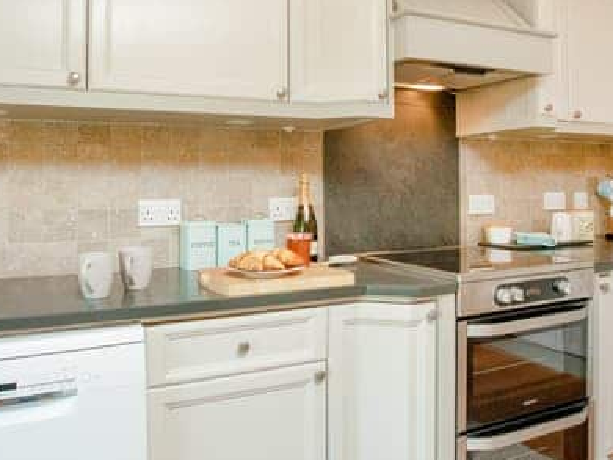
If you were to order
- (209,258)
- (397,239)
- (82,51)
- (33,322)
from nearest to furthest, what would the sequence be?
(33,322) < (82,51) < (209,258) < (397,239)

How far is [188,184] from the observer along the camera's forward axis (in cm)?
211

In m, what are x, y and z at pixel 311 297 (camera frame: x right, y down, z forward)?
(0.02, 0.19, 1.65)

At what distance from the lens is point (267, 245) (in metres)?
2.14

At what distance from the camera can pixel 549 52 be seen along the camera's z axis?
2.21 metres

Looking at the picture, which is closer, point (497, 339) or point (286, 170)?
point (497, 339)

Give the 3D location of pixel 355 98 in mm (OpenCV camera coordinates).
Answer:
(166, -447, 1905)

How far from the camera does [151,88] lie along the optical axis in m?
1.72

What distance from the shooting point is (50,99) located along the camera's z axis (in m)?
1.62

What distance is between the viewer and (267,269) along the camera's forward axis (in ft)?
5.56

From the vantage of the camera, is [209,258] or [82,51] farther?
[209,258]

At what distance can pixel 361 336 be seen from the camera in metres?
1.74

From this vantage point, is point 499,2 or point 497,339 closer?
point 497,339

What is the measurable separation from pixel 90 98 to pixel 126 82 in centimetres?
11

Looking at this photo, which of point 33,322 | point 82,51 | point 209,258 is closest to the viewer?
point 33,322

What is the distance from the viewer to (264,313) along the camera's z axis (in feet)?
5.29

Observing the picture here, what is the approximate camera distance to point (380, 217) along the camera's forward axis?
7.87 feet

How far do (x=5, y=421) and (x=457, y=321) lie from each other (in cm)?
120

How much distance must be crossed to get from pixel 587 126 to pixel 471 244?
75 cm

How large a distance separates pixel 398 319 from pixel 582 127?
1441 millimetres

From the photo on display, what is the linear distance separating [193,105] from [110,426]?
0.91m

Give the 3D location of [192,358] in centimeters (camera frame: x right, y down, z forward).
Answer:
(-29, 33, 155)

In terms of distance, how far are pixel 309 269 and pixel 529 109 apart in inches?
47.1
